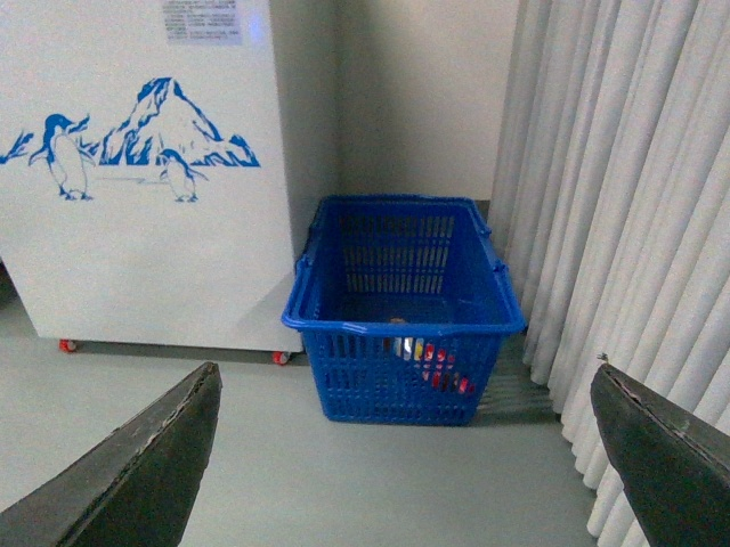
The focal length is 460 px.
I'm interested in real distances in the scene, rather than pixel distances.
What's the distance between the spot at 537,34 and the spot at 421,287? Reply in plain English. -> I get 539mm.
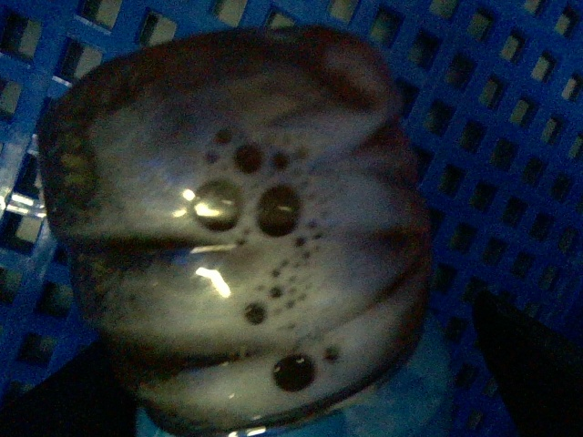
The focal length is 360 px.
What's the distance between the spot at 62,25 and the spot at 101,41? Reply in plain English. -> I get 9mm.
